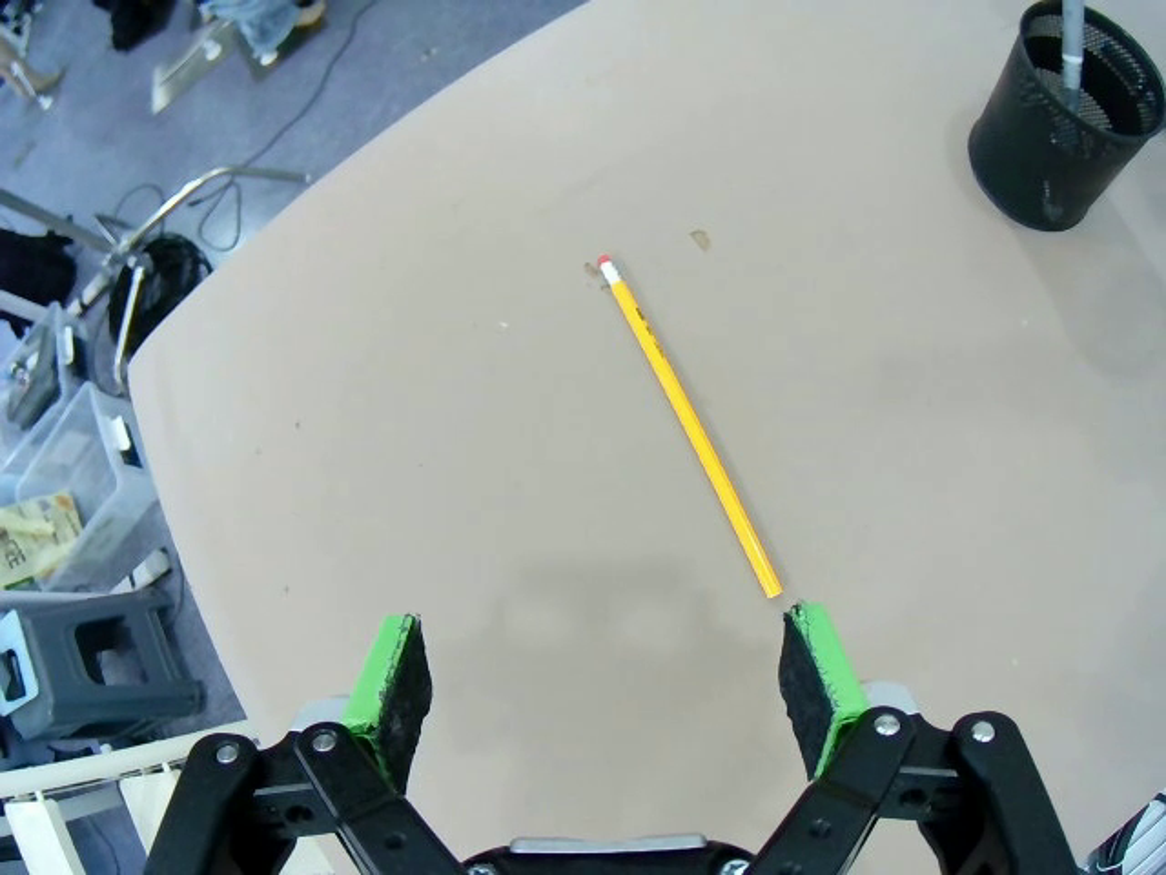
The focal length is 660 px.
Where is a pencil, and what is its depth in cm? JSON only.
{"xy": [691, 427], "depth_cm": 30.5}
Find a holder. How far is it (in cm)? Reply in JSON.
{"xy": [1070, 115], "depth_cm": 19.4}
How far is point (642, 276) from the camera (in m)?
0.33
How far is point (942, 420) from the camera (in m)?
0.28
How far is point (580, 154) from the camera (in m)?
0.34
